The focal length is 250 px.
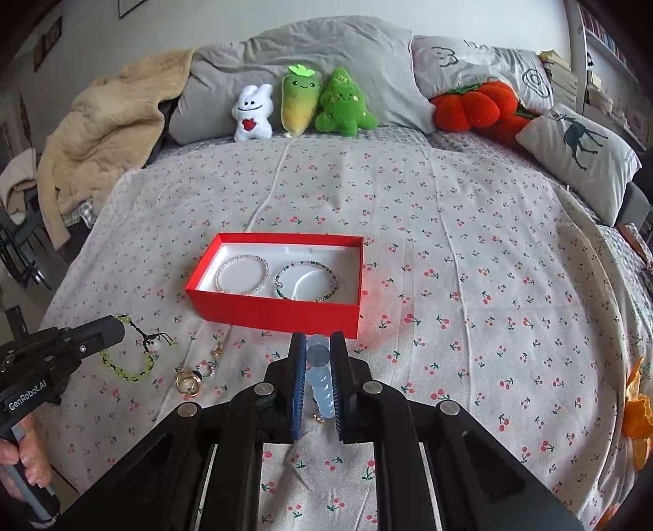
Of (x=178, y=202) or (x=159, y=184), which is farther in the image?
(x=159, y=184)

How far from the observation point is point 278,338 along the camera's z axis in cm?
25.3

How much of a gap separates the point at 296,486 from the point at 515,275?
35.5cm

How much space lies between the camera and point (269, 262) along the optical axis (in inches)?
11.07

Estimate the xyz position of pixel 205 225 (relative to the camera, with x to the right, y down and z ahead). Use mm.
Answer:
(-190, -85, 385)

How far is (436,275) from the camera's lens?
0.286 metres

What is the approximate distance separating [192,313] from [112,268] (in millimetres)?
248

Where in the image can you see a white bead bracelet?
(243, 275)

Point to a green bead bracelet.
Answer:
[307,282]

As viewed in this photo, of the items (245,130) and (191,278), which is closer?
(191,278)

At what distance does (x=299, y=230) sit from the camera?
1.149 feet

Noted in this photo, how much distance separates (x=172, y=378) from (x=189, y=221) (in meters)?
0.284

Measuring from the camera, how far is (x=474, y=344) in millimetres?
217

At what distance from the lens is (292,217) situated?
14.50 inches

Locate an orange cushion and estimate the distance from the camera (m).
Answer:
(474,106), 0.512 m

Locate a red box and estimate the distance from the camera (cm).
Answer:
(278,313), 23.3 cm

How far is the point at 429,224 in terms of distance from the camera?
35.5 centimetres

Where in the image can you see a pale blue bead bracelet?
(320, 380)

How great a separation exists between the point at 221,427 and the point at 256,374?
17.9 cm

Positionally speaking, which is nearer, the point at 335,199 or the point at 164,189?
the point at 335,199

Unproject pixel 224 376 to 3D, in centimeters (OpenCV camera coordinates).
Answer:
(-9.7, 10.3, 22.8)

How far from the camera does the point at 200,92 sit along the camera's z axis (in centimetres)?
62.0
